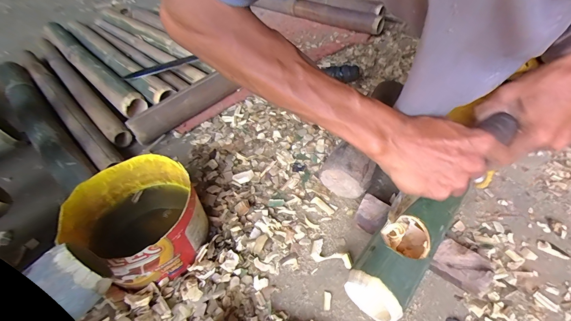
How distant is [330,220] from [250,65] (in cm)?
25.6

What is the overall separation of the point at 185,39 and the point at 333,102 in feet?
0.480

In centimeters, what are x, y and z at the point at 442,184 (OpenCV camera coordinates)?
(14.8, 2.3, 26.9)

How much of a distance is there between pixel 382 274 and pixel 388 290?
0.014m

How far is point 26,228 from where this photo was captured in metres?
0.450

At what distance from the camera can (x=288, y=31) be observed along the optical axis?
819 millimetres

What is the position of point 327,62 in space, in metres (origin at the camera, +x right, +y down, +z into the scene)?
(0.102, -0.240, 0.700)

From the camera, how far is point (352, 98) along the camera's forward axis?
26.4 centimetres

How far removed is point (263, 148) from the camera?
52.6 cm

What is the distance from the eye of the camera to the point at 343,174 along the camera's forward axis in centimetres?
40.0

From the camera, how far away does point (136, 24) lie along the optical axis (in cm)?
89.4

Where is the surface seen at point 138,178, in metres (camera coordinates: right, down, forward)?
(-0.216, 0.027, 0.419)

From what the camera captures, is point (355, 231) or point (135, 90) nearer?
point (355, 231)

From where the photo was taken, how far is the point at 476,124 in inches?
12.58

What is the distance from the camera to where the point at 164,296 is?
0.344 metres

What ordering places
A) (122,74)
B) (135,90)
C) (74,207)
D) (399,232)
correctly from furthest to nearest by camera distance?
(122,74) → (135,90) → (74,207) → (399,232)

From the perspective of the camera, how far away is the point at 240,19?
0.798ft

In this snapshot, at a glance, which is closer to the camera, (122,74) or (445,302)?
(445,302)

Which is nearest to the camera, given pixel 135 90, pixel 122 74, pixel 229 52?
pixel 229 52

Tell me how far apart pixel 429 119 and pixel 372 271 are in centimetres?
15.7

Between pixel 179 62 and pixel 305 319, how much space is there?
0.563 metres

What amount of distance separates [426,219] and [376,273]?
8.8cm
